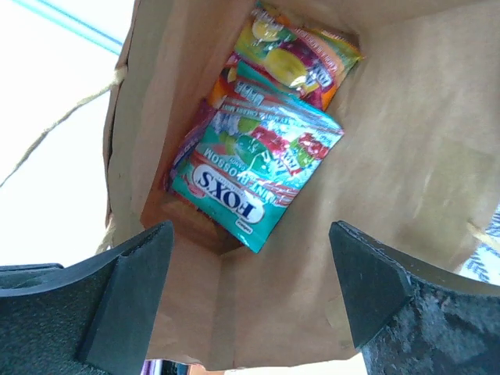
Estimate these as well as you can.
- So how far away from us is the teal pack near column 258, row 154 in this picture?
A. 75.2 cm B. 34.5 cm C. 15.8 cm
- B. 34.5 cm
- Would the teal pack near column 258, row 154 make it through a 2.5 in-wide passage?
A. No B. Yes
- A. No
